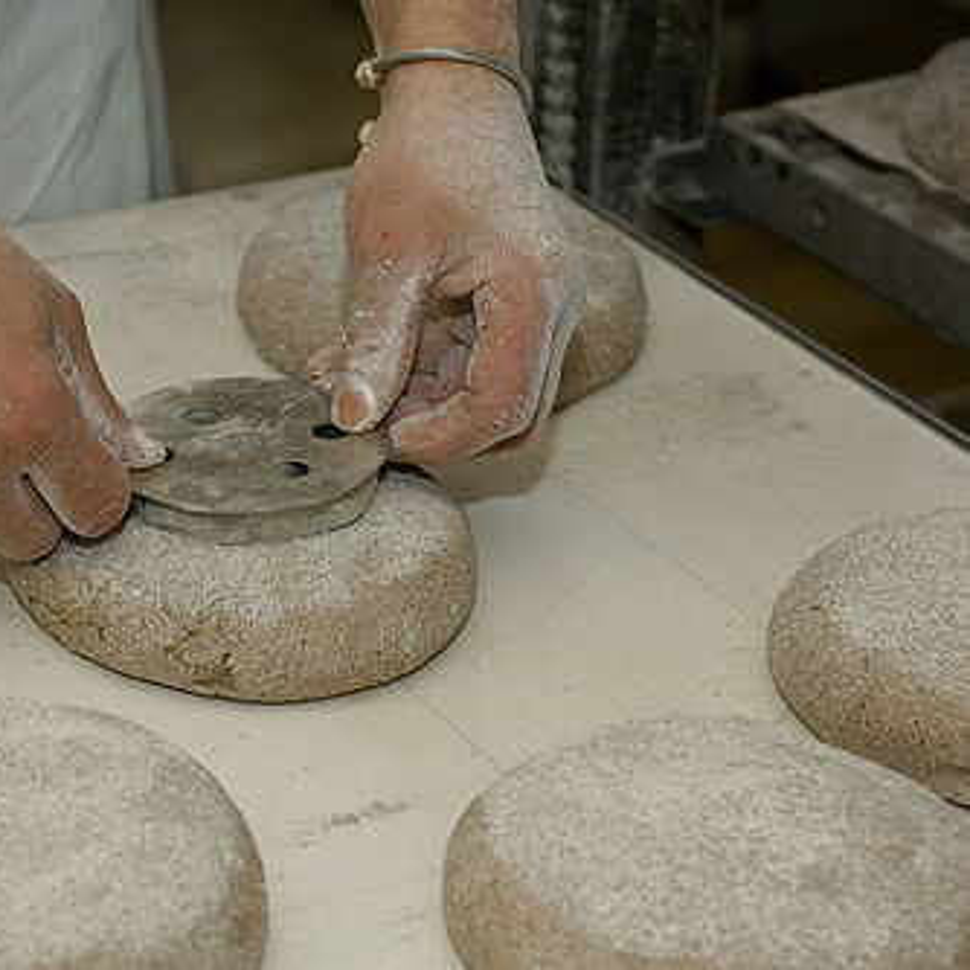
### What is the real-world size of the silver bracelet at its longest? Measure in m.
0.07 metres

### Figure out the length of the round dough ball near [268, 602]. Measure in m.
0.17 metres

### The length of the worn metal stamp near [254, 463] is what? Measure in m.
0.09 metres

